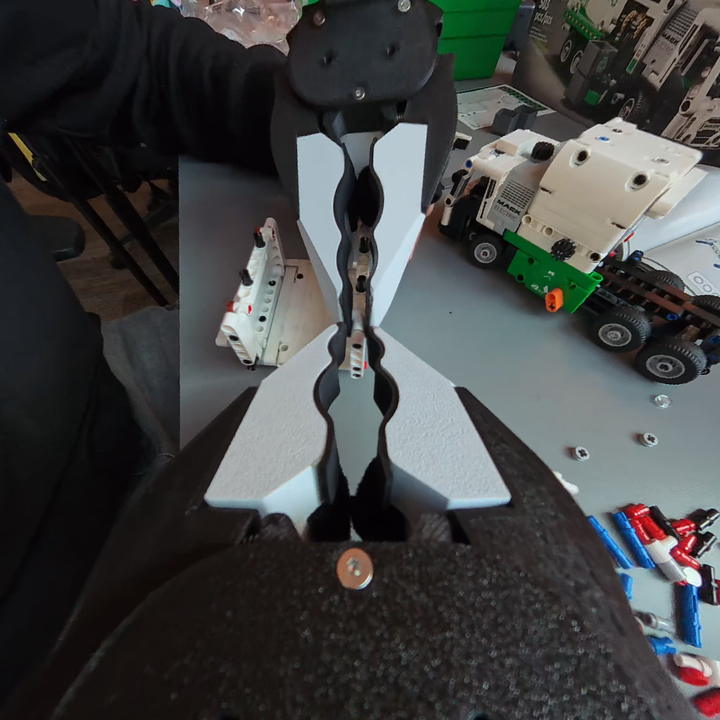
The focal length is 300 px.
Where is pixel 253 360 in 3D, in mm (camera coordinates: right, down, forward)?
(-67, 0, 189)

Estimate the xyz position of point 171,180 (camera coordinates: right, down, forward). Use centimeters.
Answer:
(-70.1, -66.8, 112.5)

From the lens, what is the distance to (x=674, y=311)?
0.191 m

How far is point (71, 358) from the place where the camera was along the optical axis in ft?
0.852

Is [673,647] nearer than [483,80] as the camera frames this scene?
Yes

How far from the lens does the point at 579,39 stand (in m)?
0.381

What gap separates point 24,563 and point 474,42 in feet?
2.539

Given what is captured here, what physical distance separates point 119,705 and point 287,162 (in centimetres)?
18.4

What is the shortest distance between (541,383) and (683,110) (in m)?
0.375

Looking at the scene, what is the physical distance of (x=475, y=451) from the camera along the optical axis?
0.074 m

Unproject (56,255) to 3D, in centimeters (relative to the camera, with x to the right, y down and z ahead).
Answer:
(-34.6, -11.9, 34.4)

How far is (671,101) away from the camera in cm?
32.4

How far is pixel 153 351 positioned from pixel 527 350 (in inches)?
16.71

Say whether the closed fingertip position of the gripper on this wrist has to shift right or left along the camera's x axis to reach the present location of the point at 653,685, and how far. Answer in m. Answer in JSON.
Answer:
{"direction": "right", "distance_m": 0.041}

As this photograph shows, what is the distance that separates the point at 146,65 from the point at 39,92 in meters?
0.088

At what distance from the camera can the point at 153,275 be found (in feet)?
4.097

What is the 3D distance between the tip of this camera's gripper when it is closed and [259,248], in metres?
0.089

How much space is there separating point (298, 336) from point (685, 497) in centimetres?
24.0

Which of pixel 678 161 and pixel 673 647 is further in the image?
pixel 678 161

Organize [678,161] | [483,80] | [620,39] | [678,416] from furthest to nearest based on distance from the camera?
[483,80]
[620,39]
[678,416]
[678,161]

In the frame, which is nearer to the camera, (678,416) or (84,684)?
(84,684)

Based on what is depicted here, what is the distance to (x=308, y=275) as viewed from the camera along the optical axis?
0.229 metres

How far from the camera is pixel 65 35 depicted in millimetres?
238

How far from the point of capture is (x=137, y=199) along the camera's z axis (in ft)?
4.685

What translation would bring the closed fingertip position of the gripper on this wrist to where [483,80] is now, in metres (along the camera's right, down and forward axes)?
(0.203, -0.442, 0.341)

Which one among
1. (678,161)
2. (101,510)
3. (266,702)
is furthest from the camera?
(101,510)

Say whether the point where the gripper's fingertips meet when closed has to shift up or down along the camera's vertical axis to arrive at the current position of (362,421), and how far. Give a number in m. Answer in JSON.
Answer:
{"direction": "down", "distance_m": 0.053}
